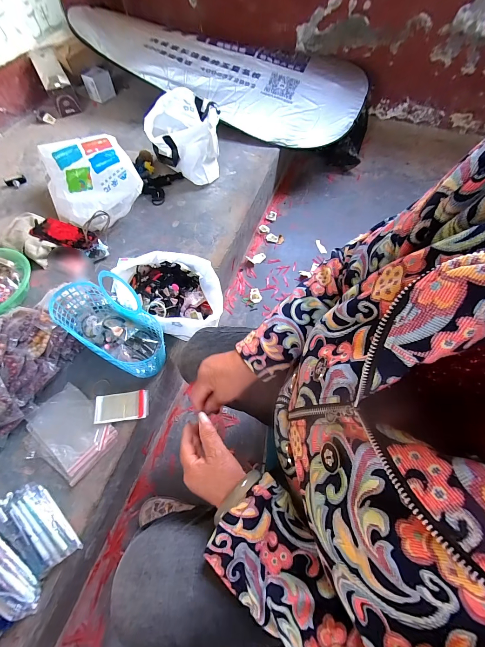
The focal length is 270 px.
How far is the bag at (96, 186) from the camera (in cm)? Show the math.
Opposite edges: (47, 181), (143, 181)
Actual span ≈ 32.7 cm
Span in the image = 143 - 47 = 96 px
Distance = focal length × actual span / span in the image = 270 × 32.7 / 96 = 92.0 cm
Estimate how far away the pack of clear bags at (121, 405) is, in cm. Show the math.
Opposite edges: (94, 411), (148, 403)
Actual span ≈ 13.1 cm
Span in the image = √((148 - 94)² + (411 - 403)²) = 55 px
Distance = focal length × actual span / span in the image = 270 × 13.1 / 55 = 64.3 cm
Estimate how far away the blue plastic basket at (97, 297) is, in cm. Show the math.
Opposite edges: (60, 286), (162, 366)
Actual span ≈ 31.8 cm
Span in the image = √((162 - 60)² + (366 - 286)²) = 130 px
Distance = focal length × actual span / span in the image = 270 × 31.8 / 130 = 66.0 cm
